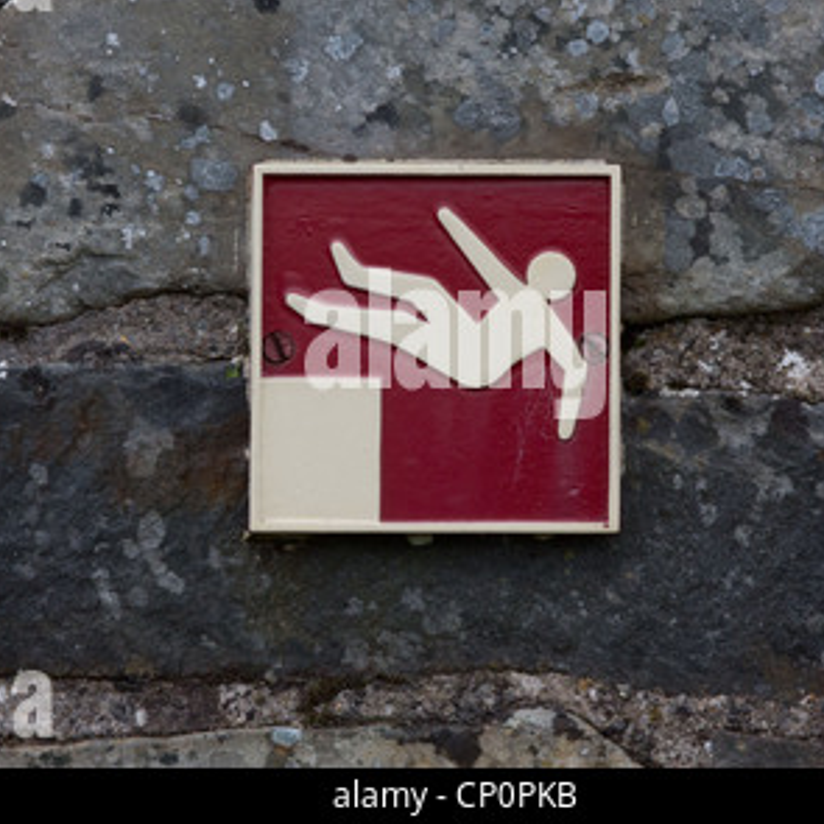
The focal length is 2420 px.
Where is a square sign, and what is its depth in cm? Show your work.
Pixel: (437, 347)
Opposite edges: (395, 532), (476, 163)
Size in the image = √((476 − 395)² + (532 − 163)²) = 378 px
Physical size ≈ 11.3 cm
Depth = focal length × physical size ÷ size in the image = 2420 × 11.3 ÷ 378 = 72.3 cm
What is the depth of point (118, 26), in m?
0.740
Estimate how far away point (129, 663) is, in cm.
73.9
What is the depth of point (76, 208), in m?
0.738
